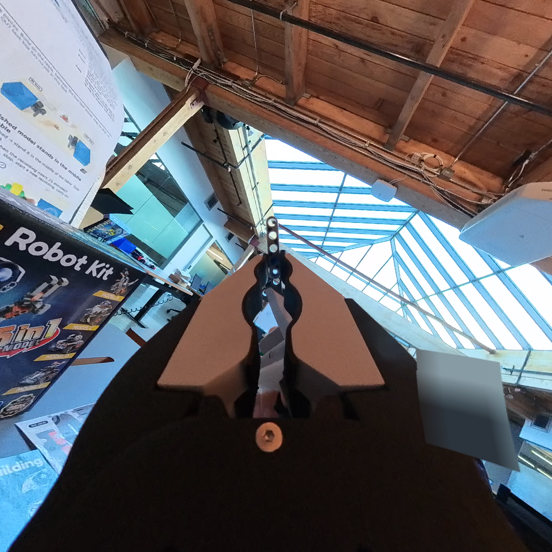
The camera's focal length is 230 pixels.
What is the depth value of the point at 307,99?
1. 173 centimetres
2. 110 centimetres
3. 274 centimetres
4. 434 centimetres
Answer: 3. 274 centimetres
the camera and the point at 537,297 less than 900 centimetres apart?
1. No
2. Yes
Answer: 2. Yes
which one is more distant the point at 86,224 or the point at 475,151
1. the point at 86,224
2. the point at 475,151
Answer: 2. the point at 475,151
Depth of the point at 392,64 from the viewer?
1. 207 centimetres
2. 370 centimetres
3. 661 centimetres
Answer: 1. 207 centimetres
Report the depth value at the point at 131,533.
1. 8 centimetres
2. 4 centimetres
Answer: 2. 4 centimetres
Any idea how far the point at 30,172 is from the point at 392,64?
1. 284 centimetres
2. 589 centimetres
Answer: 1. 284 centimetres
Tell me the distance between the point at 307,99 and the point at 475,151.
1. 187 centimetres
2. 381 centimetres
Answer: 1. 187 centimetres
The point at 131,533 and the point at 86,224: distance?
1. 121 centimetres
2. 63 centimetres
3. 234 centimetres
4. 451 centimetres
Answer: 3. 234 centimetres
